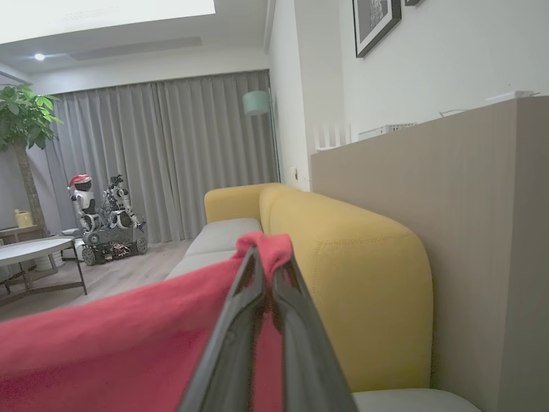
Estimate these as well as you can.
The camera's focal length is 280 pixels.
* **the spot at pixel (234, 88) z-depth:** 381.3 centimetres.
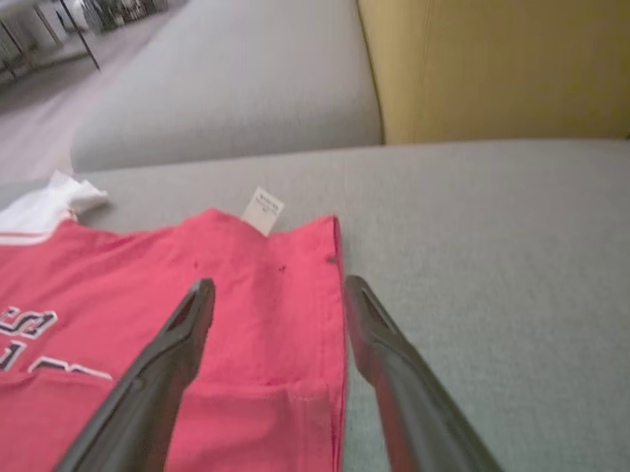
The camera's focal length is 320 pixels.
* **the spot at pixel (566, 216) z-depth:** 26.0 centimetres.
